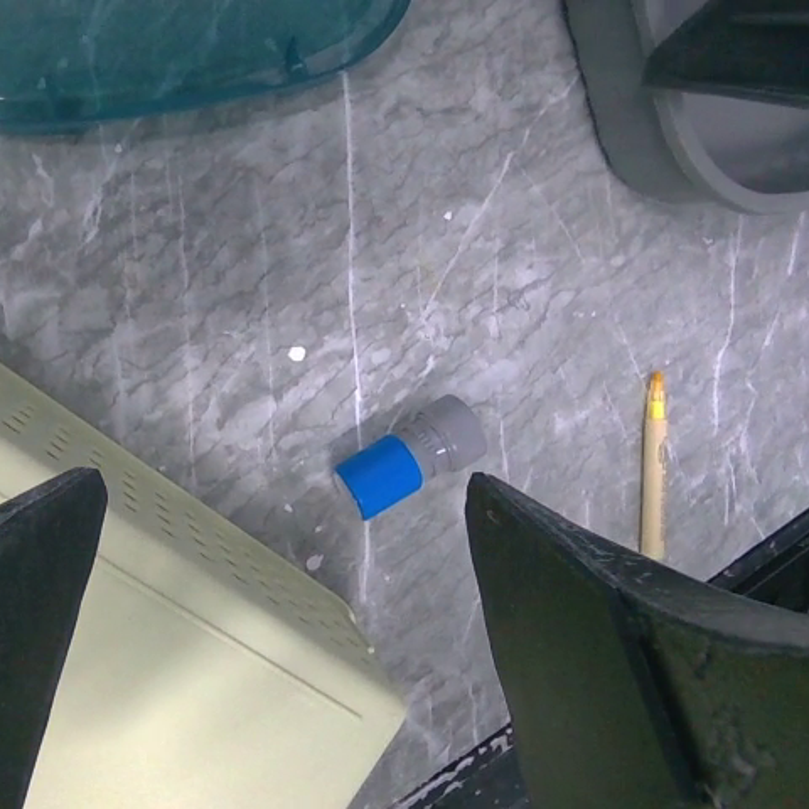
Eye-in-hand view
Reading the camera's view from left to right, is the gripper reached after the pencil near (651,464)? no
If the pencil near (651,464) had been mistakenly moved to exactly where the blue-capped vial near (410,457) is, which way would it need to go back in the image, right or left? right
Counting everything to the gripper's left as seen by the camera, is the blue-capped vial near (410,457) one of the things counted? no
